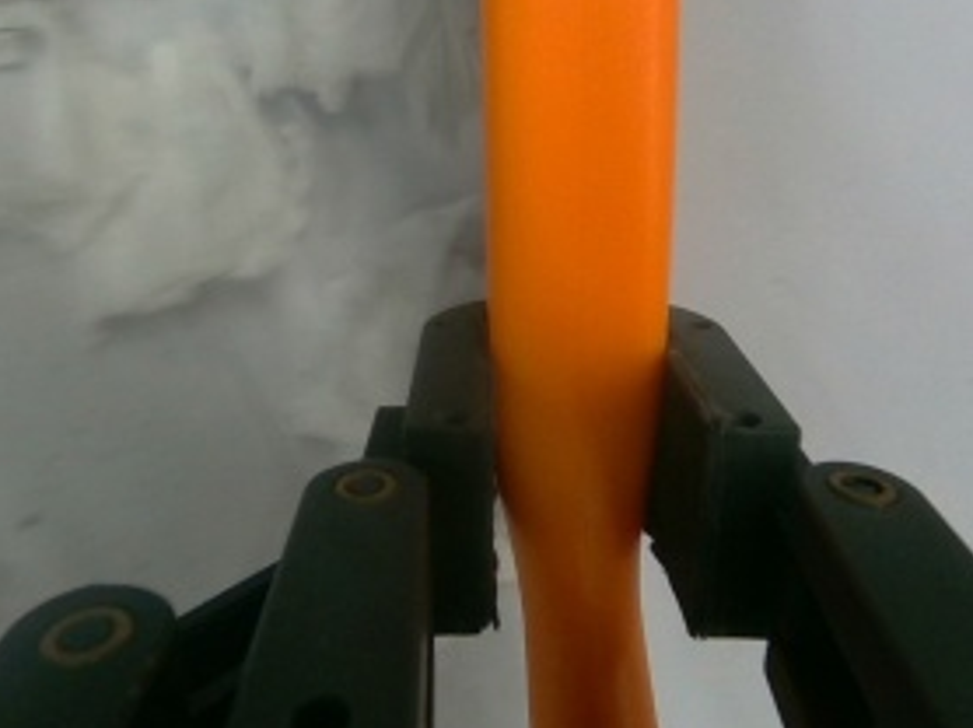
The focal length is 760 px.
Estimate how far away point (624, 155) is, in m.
0.083
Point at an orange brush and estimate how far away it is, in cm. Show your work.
Position in the image: (575, 169)
Endpoints: (488, 325), (666, 325)
Size in pixels = 666 - 488 = 178 px
Actual size ≈ 2.1 cm
Distance = focal length · actual size / size in pixels = 760 · 2.1 / 178 = 9.0 cm
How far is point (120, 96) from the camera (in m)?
0.136
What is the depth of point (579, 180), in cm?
8.4
